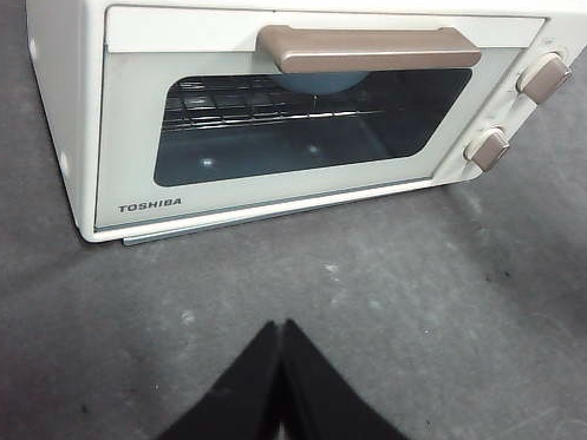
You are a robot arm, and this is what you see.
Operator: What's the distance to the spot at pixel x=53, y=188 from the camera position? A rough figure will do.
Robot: 41 cm.
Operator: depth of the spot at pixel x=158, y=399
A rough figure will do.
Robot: 33 cm.
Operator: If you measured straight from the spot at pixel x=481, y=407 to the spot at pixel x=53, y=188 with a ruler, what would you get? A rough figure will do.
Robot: 36 cm.
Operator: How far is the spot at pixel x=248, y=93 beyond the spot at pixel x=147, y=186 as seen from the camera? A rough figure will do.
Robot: 10 cm.
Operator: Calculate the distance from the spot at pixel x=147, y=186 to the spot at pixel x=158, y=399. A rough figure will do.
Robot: 13 cm.
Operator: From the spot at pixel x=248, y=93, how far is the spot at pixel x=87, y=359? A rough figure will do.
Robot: 23 cm.
